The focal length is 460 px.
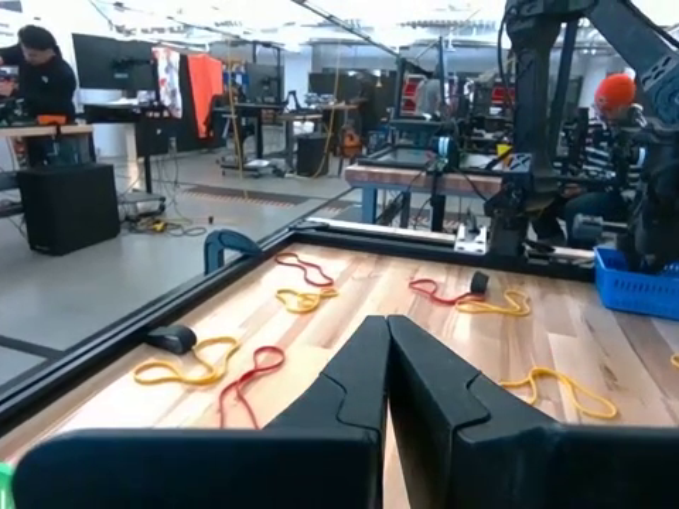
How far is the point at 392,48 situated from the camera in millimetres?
4448

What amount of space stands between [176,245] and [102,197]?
0.644 metres

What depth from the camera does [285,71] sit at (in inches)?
192.14

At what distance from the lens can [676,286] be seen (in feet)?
1.809

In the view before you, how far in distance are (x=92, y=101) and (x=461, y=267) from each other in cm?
409.1

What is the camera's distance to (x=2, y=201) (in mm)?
3569

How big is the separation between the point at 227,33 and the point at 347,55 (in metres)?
1.232

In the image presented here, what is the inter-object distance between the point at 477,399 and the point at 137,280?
307.1 centimetres

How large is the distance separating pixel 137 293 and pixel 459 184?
195.0cm

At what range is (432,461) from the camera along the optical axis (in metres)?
0.068

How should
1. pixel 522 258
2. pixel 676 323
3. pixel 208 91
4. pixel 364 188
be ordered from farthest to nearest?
pixel 208 91 > pixel 364 188 > pixel 522 258 > pixel 676 323

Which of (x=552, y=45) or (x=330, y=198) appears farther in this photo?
(x=330, y=198)

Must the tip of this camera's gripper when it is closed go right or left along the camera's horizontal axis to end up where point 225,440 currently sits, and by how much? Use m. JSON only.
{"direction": "left", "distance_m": 0.021}

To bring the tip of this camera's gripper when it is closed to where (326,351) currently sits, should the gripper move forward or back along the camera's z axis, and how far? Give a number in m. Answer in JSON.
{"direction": "forward", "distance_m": 0.363}

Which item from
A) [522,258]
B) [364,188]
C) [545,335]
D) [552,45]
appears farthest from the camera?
[364,188]

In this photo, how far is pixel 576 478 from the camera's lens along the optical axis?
0.117 feet

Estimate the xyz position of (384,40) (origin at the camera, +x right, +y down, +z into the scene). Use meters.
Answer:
(0.437, -2.090, 4.464)

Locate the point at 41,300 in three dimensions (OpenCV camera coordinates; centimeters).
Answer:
(-165.0, 25.5, 255.1)

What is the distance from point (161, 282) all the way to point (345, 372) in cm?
298.2

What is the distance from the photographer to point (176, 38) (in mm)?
4615

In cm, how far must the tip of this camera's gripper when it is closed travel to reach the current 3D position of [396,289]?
53.6

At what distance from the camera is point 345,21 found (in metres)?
4.395

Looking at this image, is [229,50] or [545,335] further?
[229,50]

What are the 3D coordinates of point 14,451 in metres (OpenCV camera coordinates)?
(-0.230, 0.140, 0.325)

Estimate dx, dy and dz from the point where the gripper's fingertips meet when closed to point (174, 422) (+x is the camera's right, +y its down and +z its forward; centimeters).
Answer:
(-14.2, 11.2, 25.3)

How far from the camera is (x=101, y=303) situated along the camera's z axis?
2.543 m
